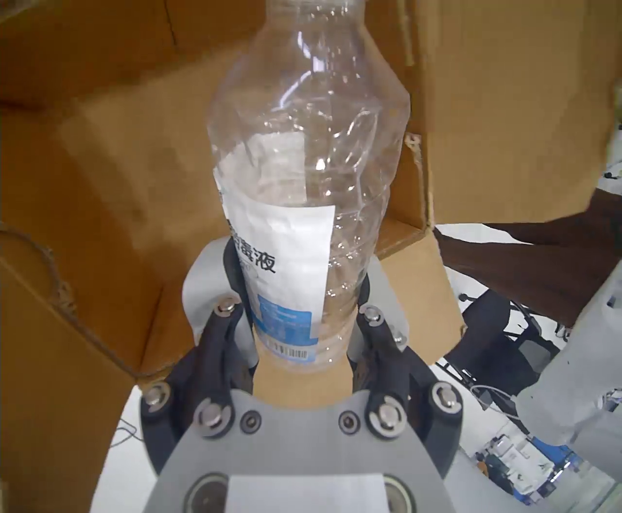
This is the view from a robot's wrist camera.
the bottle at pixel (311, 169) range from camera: 0.062 metres.
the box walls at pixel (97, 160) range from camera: 0.232 metres.
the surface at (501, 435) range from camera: 2.548 metres.
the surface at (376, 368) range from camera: 0.075 metres.
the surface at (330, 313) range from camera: 0.098 metres.
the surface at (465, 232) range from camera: 1.110 metres.
